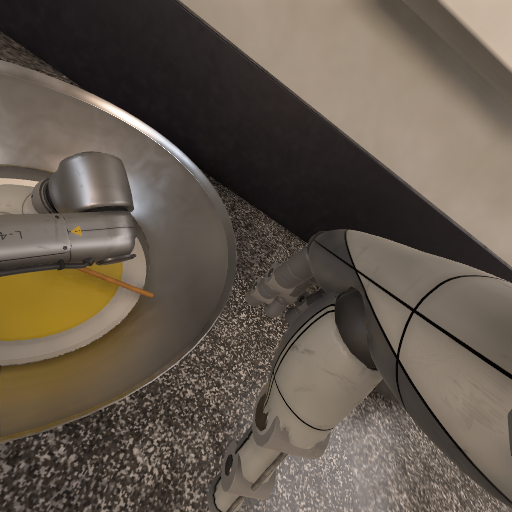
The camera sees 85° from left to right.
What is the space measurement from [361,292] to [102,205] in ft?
1.135

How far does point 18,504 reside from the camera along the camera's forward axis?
0.361m

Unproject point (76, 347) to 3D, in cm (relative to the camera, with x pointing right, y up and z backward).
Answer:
(-29.3, -14.9, -45.1)

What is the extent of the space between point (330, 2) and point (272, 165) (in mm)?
713

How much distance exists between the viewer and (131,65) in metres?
0.919

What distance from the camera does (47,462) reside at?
0.398 metres

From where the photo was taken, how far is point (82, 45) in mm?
917

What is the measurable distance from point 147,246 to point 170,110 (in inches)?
21.81

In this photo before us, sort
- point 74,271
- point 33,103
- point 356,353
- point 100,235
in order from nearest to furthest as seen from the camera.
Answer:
point 356,353, point 100,235, point 74,271, point 33,103

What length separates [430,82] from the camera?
45.90 inches

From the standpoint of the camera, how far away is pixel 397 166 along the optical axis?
4.558 feet

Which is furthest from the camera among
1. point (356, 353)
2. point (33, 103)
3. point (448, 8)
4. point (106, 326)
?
point (448, 8)

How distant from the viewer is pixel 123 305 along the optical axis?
1.780 feet

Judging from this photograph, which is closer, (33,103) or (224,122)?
(33,103)

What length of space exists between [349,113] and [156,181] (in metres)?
1.008

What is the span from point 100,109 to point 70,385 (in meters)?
0.689

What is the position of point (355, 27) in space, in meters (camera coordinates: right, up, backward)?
(0.402, 0.923, -1.117)

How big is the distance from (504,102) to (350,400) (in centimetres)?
161.6

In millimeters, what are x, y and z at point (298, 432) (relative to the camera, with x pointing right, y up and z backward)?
(14, -59, -92)

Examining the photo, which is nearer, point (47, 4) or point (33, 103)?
point (33, 103)

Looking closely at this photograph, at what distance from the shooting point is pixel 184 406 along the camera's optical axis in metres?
0.538

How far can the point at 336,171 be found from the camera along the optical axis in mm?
972

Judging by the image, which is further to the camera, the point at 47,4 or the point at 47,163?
the point at 47,4
